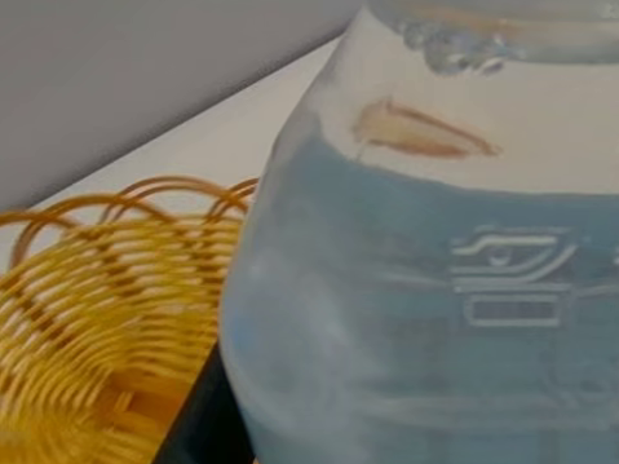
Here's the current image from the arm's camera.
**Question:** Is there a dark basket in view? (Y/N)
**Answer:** N

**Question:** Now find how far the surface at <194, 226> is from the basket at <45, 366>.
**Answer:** 2.5 inches

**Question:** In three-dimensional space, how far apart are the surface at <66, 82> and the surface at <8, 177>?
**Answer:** 1.9 inches

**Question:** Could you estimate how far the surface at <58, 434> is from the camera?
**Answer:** 10.6 inches

